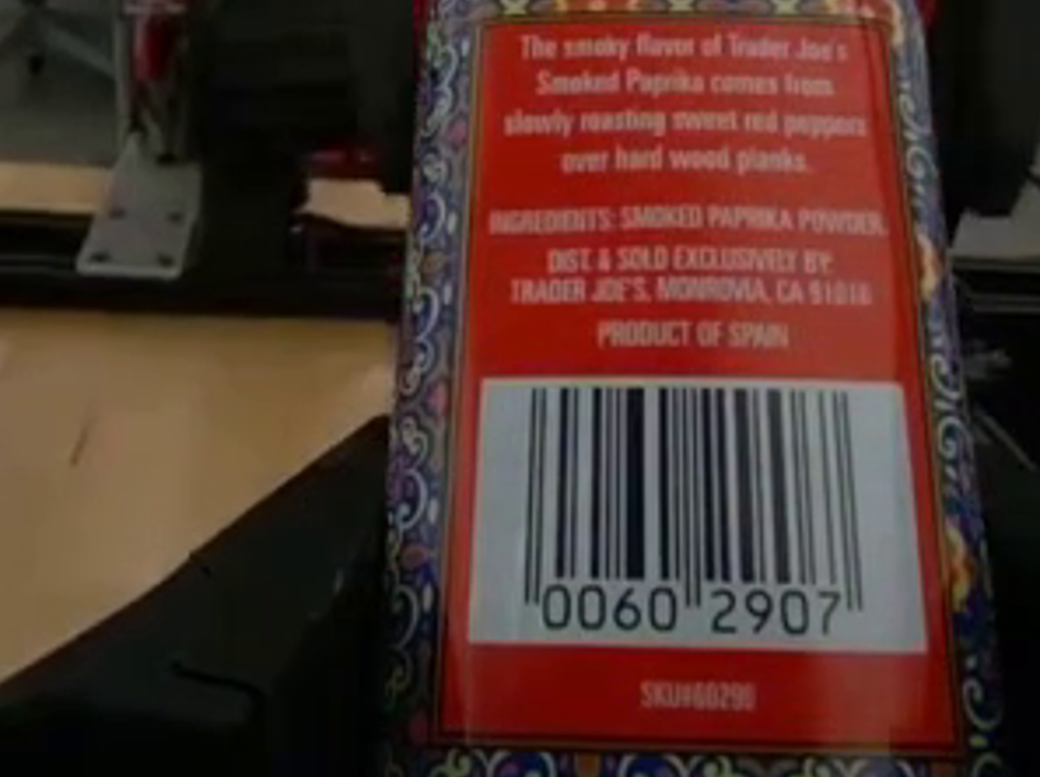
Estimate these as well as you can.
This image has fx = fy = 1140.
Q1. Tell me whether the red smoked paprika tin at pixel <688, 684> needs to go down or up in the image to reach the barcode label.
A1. Up.

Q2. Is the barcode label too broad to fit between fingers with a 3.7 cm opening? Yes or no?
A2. No.

